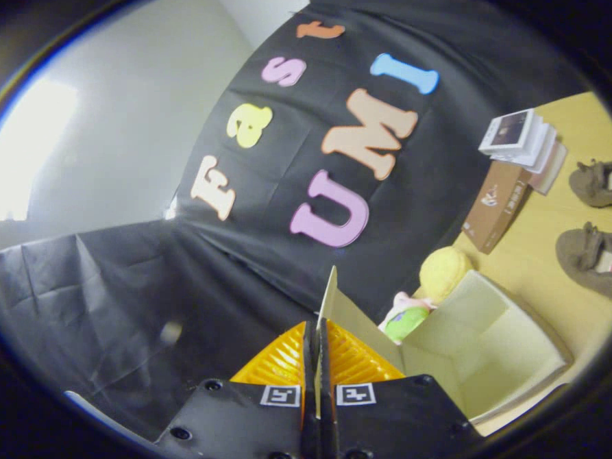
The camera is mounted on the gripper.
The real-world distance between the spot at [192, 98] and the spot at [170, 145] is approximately 31.8 cm.
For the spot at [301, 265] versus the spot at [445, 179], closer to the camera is the spot at [445, 179].
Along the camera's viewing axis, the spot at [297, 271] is 104.9 cm out.
